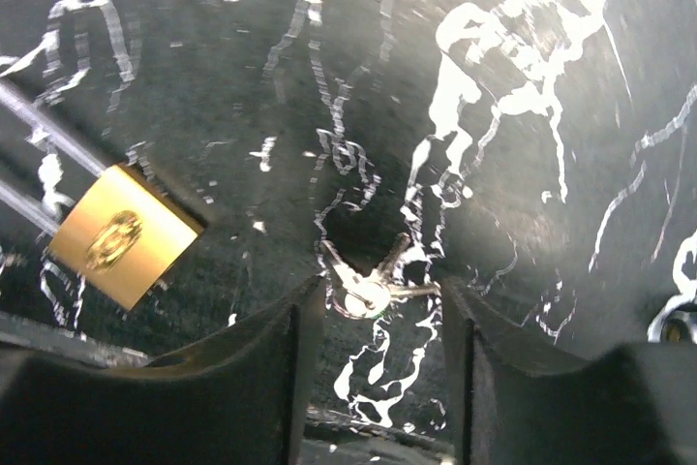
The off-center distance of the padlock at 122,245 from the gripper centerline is 11.6 centimeters left.
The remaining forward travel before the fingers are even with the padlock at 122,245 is 3.5 centimeters.
